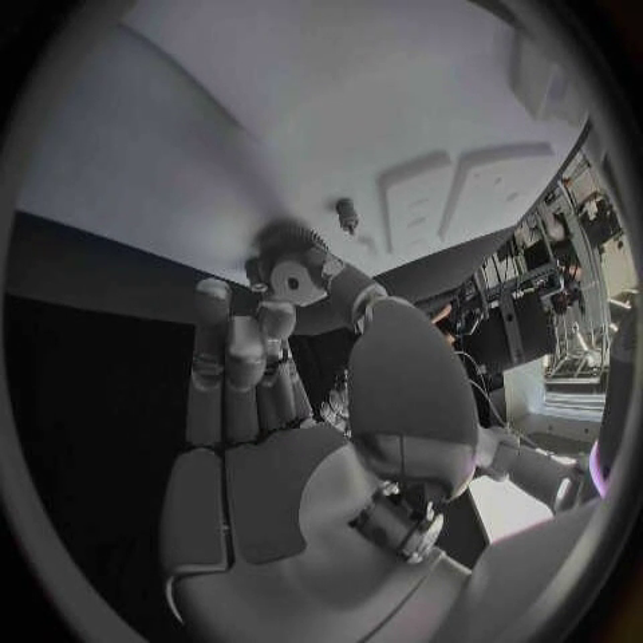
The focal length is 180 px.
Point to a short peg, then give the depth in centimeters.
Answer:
(347, 210), 11.2 centimeters

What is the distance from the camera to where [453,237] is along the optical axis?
0.616ft

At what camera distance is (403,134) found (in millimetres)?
70

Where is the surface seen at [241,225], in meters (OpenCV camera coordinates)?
(-0.053, -0.054, 0.115)

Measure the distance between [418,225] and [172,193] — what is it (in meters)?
0.197

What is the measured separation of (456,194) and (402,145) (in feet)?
0.256

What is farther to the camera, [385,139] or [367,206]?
[367,206]

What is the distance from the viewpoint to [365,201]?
120mm

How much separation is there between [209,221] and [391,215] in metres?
0.136

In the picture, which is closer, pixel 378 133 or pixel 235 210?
pixel 378 133

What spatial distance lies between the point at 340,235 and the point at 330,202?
0.040 m

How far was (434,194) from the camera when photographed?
0.111 meters

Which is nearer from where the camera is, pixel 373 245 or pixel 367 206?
pixel 367 206

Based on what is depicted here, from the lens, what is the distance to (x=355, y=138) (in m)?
0.074

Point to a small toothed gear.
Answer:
(287, 263)

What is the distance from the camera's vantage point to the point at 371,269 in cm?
24.2

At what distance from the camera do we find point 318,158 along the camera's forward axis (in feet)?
0.271

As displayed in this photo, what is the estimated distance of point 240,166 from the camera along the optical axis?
0.075 metres

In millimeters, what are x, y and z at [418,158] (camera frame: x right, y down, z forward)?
(65, -82, 86)
